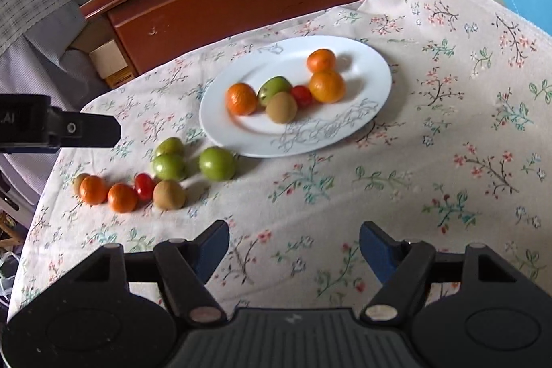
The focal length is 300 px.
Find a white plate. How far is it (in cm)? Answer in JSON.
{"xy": [338, 135], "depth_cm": 24.3}
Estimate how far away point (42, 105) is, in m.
0.088
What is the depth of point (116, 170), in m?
0.307
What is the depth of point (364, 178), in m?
0.224
